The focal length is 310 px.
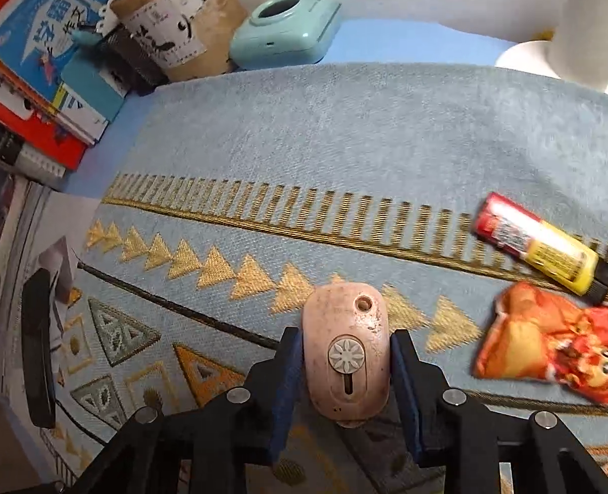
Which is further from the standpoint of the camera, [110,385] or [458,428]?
[110,385]

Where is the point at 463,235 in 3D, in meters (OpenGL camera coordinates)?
(0.078, 0.006, -0.138)

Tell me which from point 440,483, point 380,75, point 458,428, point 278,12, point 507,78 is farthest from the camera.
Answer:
point 278,12

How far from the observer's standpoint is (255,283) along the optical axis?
0.168 meters

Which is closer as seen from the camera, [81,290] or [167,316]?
[167,316]

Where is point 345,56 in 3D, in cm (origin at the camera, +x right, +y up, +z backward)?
(2.7, 14.8, -20.8)

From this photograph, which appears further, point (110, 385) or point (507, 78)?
point (110, 385)

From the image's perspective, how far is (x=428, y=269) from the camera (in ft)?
0.455

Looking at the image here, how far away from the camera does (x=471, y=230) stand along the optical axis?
137mm

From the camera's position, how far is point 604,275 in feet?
0.312

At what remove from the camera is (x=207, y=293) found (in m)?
0.176

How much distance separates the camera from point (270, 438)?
0.067 metres

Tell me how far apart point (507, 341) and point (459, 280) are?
0.039 meters

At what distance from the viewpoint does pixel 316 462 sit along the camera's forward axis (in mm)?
127

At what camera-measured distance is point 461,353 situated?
0.122 m

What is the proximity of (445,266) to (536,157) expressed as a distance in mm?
78

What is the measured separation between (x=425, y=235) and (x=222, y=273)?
113 mm

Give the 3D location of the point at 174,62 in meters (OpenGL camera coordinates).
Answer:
(-0.117, 0.159, -0.219)

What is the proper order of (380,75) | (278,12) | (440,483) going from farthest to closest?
1. (278,12)
2. (380,75)
3. (440,483)

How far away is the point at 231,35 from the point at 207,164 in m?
0.123

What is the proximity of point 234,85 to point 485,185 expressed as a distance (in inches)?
7.83

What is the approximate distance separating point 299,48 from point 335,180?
0.114 metres

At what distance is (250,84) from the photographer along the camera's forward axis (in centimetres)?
21.8
